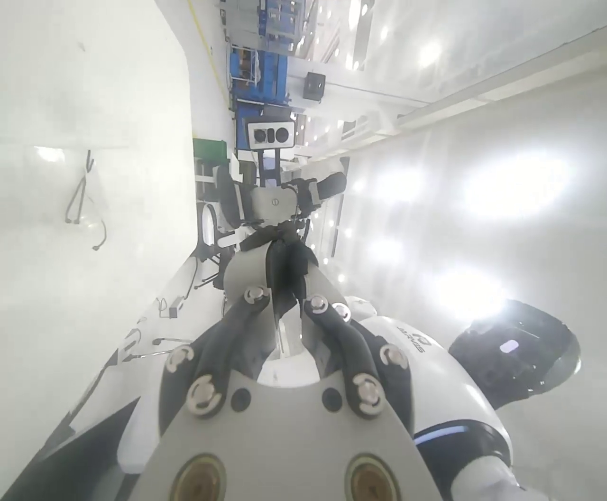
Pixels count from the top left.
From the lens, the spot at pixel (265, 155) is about 12.2 in away.
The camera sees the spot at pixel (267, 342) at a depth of 3.7 in.
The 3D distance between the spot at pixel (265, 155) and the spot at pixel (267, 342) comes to 11.1 in.
